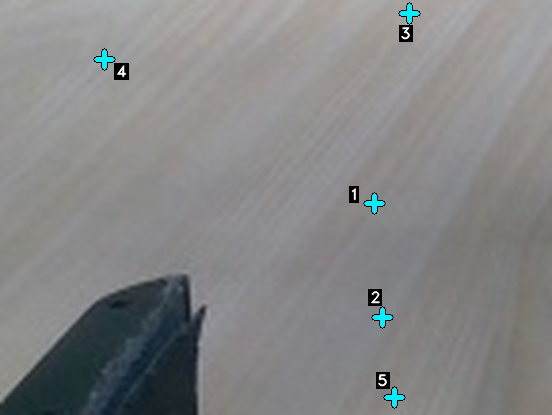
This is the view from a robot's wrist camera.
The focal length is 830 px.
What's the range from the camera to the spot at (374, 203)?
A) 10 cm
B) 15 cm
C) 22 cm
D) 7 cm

C

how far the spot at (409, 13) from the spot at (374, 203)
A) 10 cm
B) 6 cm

A

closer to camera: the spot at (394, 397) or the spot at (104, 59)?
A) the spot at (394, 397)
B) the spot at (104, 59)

A

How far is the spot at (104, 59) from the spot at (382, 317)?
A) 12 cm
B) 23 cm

A

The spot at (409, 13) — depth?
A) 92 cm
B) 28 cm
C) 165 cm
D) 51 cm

B

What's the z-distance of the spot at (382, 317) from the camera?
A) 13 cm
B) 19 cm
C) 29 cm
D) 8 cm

B

